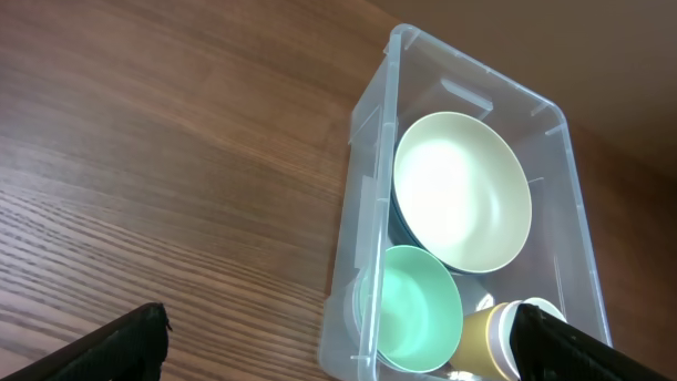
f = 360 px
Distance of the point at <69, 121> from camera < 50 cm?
yep

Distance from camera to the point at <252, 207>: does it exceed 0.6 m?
nope

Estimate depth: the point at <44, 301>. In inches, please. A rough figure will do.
11 in

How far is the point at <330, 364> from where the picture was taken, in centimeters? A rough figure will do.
34 cm

